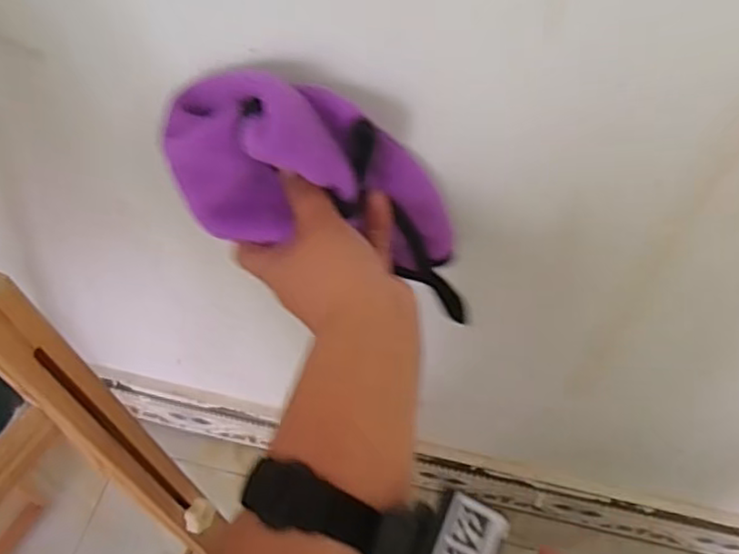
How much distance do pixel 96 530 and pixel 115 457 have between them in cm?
48.8

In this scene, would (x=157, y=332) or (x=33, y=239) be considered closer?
(x=33, y=239)

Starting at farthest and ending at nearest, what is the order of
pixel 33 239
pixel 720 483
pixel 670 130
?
pixel 720 483 → pixel 33 239 → pixel 670 130

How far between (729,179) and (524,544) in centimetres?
59.1

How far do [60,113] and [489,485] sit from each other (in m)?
0.578

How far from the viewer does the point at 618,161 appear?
0.379 meters

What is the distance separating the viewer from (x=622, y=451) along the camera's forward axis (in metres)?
0.662

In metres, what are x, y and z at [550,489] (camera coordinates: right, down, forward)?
(0.201, 0.237, 0.741)

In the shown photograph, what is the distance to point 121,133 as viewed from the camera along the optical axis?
1.548 ft

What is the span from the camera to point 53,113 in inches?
18.24

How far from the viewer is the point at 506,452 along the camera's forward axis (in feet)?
2.350

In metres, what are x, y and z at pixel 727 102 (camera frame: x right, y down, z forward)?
(0.177, -0.087, 0.330)

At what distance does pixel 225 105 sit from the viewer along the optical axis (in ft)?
1.191

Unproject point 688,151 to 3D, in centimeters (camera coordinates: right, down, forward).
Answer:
(17.0, -6.7, 35.6)

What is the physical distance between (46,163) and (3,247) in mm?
143

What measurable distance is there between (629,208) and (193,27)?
28.2 cm

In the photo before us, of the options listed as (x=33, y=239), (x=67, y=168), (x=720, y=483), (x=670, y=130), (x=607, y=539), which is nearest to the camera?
(x=670, y=130)

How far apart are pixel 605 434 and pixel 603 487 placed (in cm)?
10.5

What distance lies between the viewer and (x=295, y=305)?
13.97 inches

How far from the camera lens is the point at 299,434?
300 millimetres

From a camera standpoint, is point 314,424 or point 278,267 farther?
point 278,267

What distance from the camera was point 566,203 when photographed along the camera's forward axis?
0.414 metres

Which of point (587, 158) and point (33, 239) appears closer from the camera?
point (587, 158)
